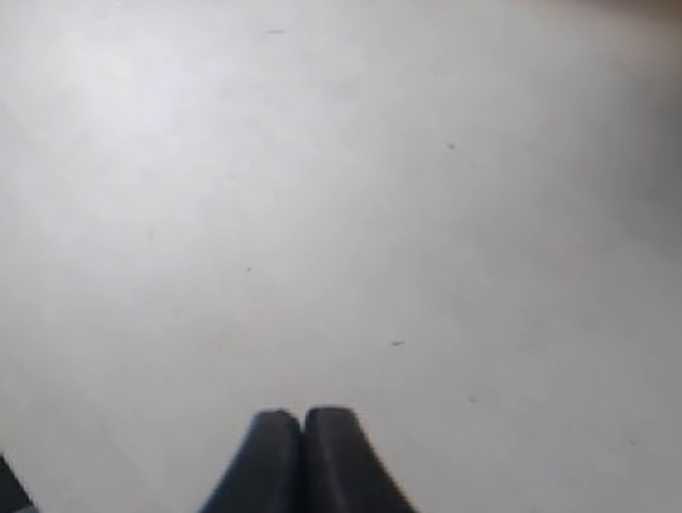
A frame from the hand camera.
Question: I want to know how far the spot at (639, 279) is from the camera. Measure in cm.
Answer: 37.6

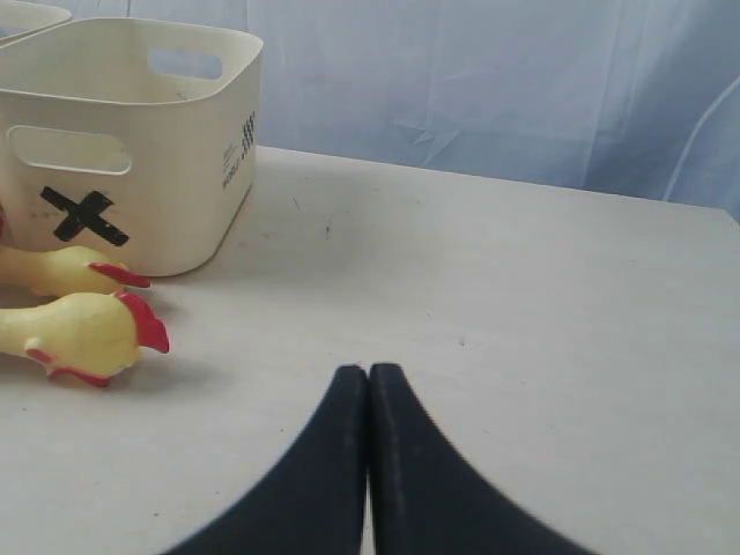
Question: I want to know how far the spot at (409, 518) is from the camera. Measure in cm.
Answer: 6.5

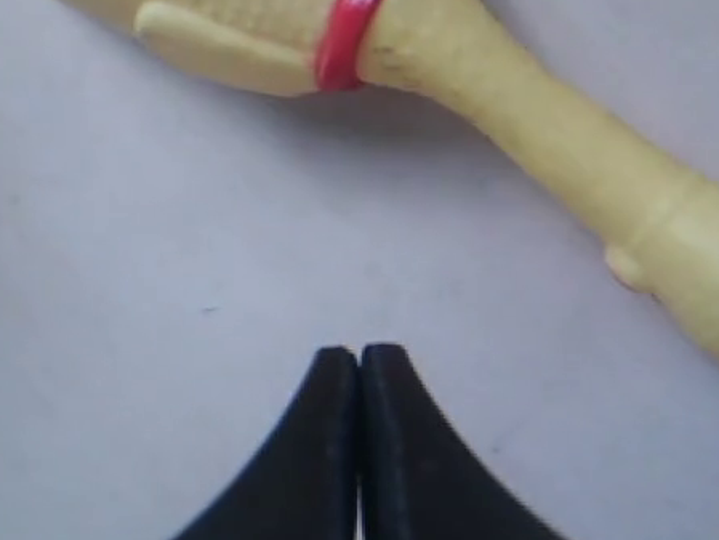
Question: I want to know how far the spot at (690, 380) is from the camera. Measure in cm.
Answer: 22.8

